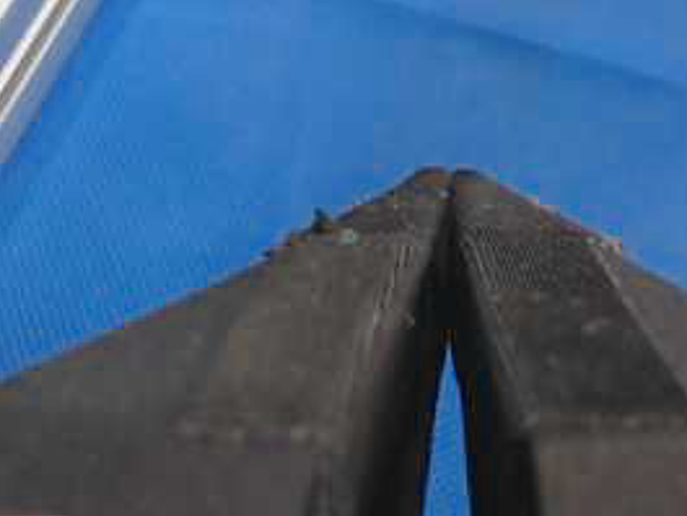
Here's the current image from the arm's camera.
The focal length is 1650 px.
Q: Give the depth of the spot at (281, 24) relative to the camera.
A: 30.0 cm.
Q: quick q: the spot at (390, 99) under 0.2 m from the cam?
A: No.
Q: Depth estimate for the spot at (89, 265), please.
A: 26.9 cm.
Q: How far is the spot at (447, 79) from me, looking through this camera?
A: 29.3 cm.
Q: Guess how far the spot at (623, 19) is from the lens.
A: 30.3 cm.
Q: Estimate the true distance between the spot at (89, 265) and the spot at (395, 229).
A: 14.8 cm.
